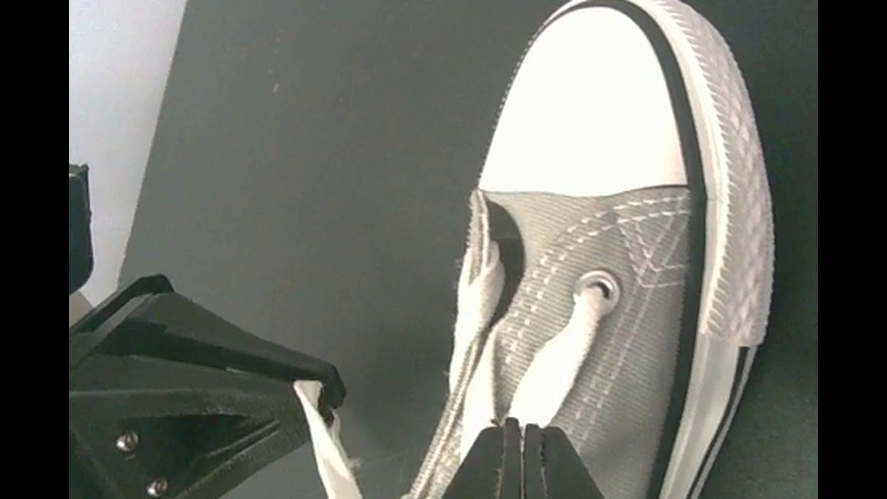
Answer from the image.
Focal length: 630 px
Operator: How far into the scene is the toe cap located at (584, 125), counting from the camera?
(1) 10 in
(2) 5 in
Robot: 2
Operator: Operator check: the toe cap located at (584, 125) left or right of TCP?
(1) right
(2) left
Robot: 1
